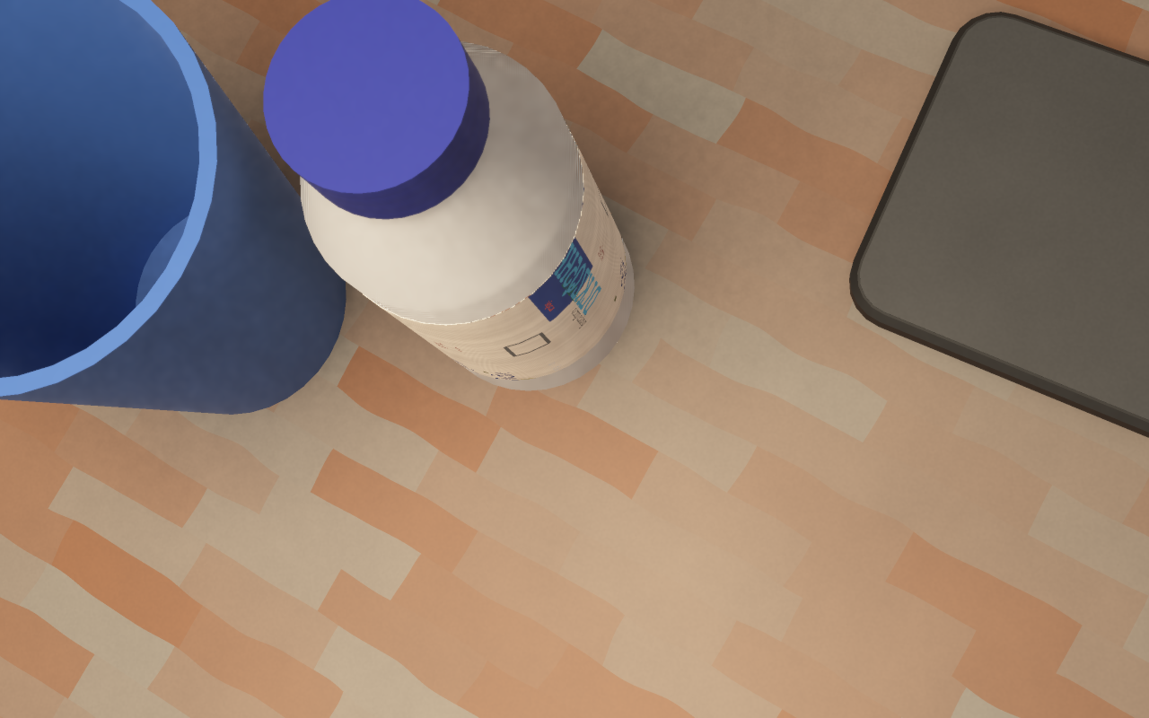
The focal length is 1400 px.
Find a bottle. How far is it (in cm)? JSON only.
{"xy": [449, 191], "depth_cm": 20.3}
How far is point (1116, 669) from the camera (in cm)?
28.0
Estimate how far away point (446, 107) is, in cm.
19.3
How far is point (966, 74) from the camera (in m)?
0.298
